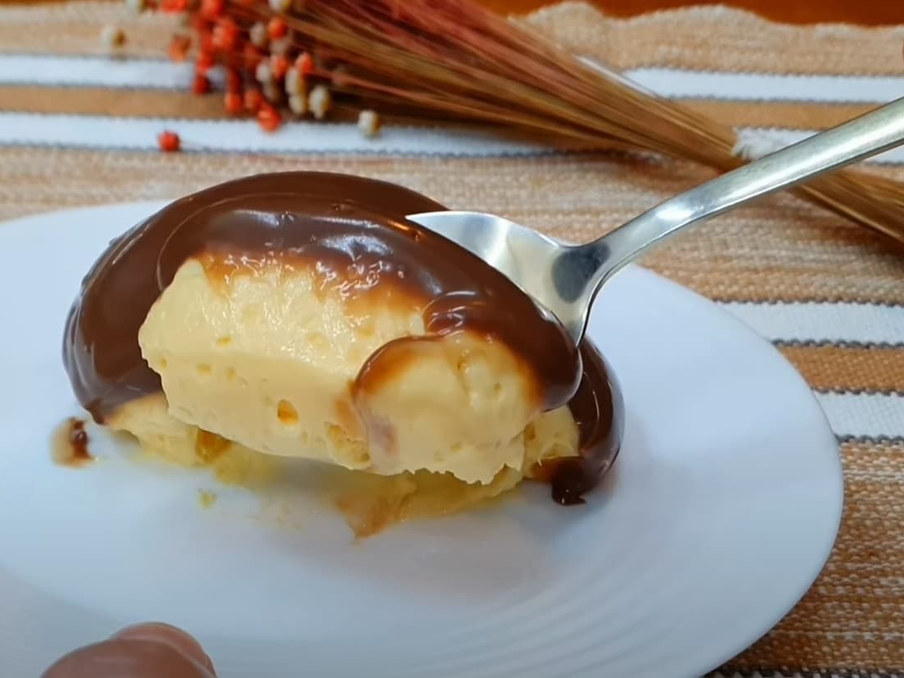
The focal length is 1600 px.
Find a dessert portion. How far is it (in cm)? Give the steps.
Location: (337, 347)
Edge pixels: (87, 284), (614, 423)
Apparent size = sqrt((614 - 87)^2 + (423 - 284)^2) = 545 px
Physical size ≈ 9.0 cm
Distance from the camera = focal length * physical size / apparent size = 1600 * 9.0 / 545 = 26.4 cm
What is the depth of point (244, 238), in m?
0.267
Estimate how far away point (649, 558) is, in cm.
26.2
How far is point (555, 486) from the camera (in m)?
0.279
